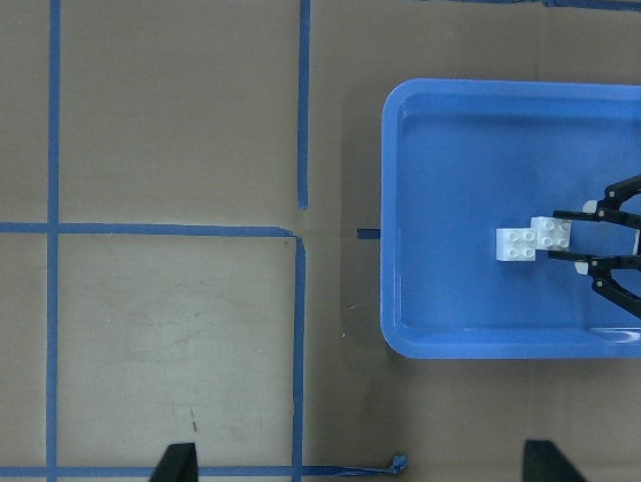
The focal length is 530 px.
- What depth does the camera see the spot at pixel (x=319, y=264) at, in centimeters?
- Roughly 53.2 cm.
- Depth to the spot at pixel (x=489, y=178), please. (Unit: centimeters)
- Roughly 54.1 cm.
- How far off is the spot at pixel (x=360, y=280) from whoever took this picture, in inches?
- Roughly 21.0 in.
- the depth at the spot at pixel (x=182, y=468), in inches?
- Roughly 5.1 in.
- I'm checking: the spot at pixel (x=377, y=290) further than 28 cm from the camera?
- Yes.
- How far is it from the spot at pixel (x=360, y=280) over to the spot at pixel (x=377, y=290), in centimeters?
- Roughly 2.0 cm.
